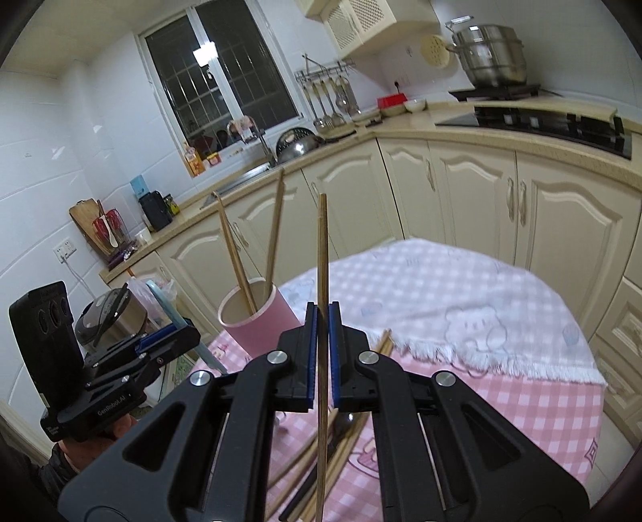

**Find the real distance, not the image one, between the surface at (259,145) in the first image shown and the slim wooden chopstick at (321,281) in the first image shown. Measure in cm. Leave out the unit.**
167

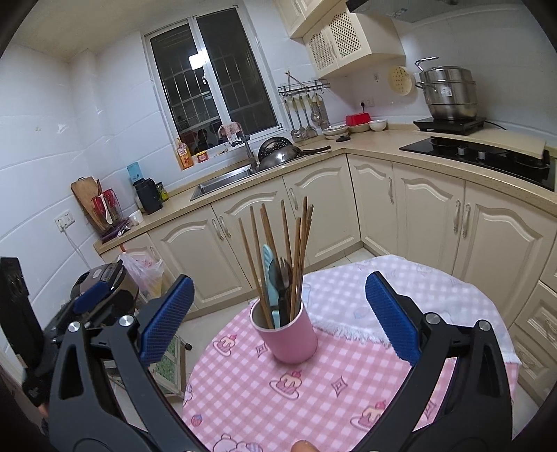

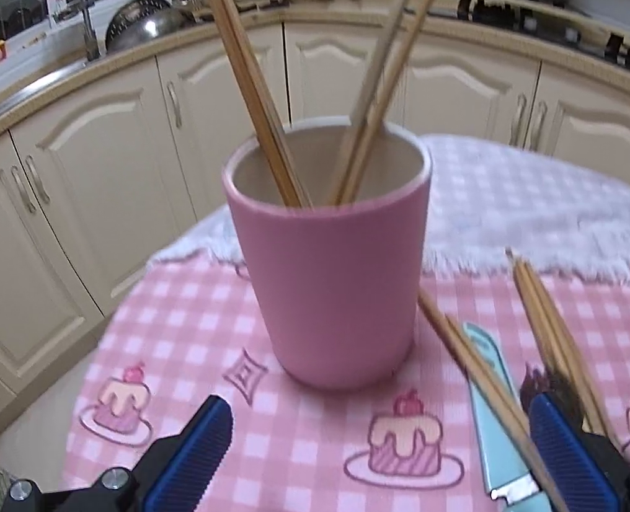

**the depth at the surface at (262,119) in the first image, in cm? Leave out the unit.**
159

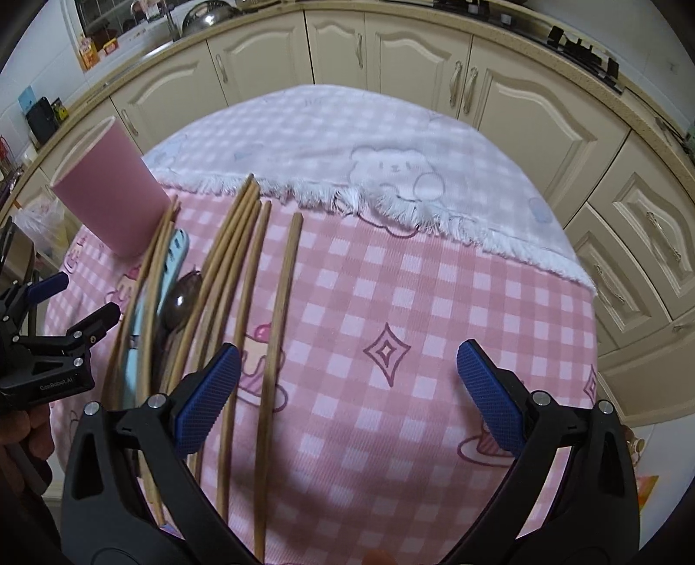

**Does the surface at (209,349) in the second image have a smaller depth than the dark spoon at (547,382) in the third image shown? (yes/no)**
No.

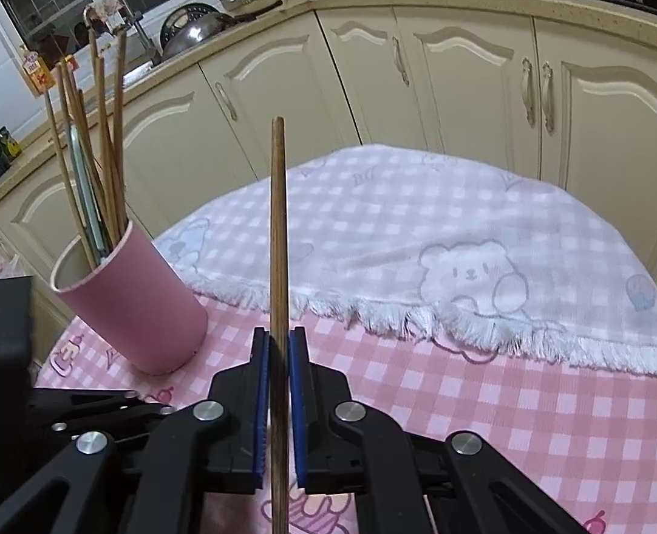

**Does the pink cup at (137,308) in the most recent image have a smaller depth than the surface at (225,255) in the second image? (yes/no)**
Yes.

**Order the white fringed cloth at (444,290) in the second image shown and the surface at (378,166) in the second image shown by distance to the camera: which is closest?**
white fringed cloth at (444,290) in the second image shown

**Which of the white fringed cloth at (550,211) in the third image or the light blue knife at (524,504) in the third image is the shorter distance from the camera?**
light blue knife

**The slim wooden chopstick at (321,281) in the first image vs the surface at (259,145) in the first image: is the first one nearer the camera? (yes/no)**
Yes.

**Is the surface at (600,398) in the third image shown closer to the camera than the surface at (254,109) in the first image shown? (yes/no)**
Yes.

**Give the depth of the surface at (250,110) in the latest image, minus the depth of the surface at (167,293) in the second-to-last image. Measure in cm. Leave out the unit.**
97

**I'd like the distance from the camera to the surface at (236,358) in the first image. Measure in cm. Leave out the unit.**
35

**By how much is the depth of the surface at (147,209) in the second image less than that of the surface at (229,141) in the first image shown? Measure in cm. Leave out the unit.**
30

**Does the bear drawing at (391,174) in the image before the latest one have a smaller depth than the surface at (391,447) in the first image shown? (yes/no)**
No.

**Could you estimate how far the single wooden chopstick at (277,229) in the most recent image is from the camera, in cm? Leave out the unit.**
14

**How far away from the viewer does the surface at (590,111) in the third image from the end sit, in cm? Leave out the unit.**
58

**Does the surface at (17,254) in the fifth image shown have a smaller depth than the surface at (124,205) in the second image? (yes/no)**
Yes.

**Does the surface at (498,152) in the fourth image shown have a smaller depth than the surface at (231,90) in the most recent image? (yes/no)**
Yes.

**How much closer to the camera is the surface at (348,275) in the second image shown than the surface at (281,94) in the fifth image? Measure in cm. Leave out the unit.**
72

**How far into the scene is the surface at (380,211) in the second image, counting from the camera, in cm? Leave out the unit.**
115

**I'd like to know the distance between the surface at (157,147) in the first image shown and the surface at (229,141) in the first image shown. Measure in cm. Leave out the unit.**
54

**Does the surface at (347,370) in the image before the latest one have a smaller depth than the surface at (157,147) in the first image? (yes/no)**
Yes.

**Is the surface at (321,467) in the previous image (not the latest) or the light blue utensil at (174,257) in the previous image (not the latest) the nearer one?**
surface at (321,467) in the previous image (not the latest)

